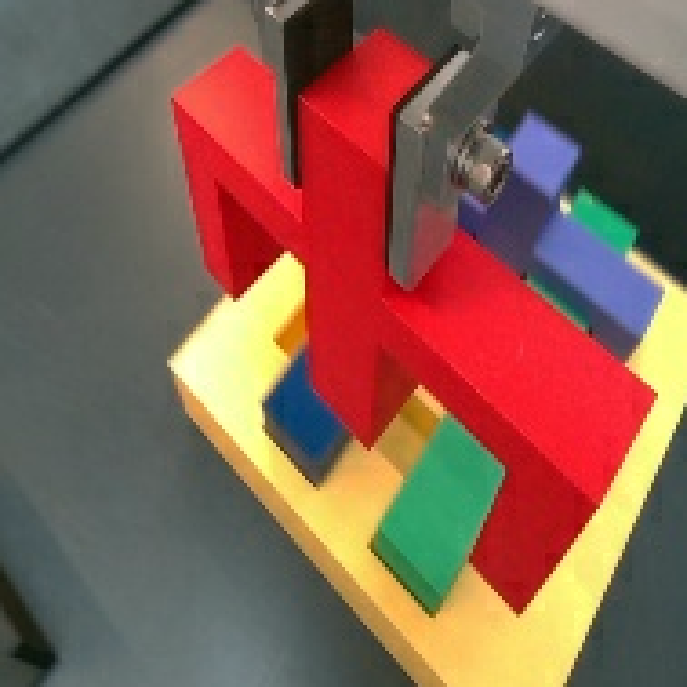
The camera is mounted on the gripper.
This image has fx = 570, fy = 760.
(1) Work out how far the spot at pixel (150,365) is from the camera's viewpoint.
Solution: Approximately 376 millimeters.
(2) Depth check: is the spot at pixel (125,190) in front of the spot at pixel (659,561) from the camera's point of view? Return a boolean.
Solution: False
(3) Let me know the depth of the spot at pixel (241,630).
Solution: About 318 millimeters from the camera.
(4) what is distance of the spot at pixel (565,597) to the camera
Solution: 277 millimeters or so.
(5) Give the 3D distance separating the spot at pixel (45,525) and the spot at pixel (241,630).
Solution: That's roughly 128 millimeters.
